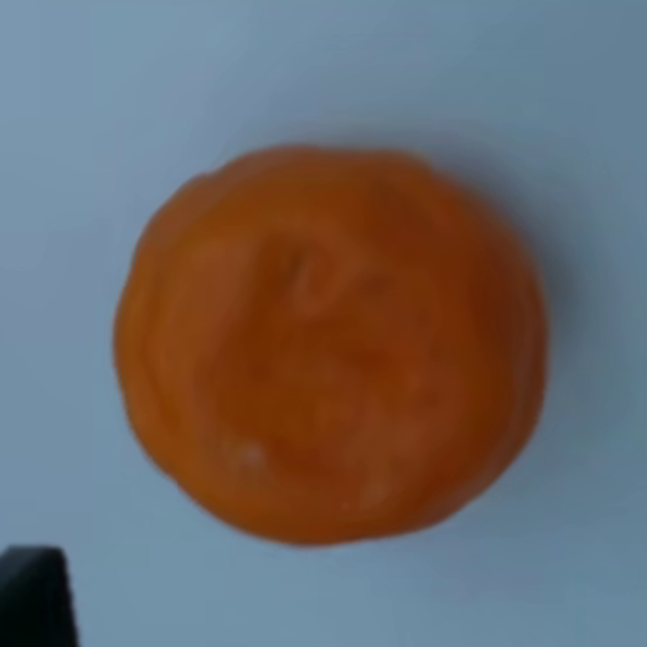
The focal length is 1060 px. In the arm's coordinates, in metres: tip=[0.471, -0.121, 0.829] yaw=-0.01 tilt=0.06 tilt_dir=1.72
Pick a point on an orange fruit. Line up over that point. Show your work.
Orange fruit: pixel (331, 333)
Spot straight below the gripper: (460, 417)
Error right in the picture: about -0.020 m
Error up in the picture: about 0.013 m
Picture right, in the arm's axes = (cos(yaw), sin(yaw)) = (cos(-0.01), sin(-0.01)) = (1.000, -0.010)
Picture up, in the arm's axes = (-sin(yaw), cos(yaw)) = (0.010, 1.000)
Move = error right * picture right + error up * picture up = -0.020 * (1.000, -0.010) + 0.013 * (0.010, 1.000) = (-0.020, 0.013) m
New position = tip + move = (0.471, -0.121) + (-0.020, 0.013) = (0.451, -0.108) m
Length of the move = sqrt((-0.020)^2 + 0.013^2) = 0.024 m
Lined up before the move (within 0.02 m)? 0.024 >= 0.02, so no
